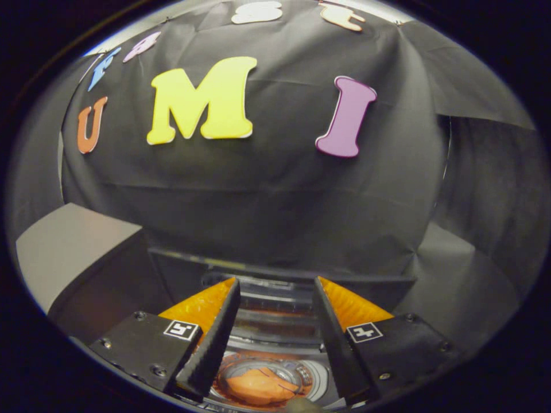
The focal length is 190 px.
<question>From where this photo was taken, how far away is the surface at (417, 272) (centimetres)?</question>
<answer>Its depth is about 44.4 centimetres.</answer>
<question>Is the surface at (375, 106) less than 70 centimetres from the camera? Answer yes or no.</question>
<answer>Yes</answer>
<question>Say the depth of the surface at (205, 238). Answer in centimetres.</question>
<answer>Somewhere near 56.7 centimetres.</answer>
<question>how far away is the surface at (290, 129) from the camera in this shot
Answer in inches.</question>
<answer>15.6 inches, roughly.</answer>
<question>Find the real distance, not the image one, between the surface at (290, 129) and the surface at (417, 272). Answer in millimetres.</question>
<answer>643 millimetres or so.</answer>
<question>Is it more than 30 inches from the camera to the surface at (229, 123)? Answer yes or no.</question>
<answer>No</answer>
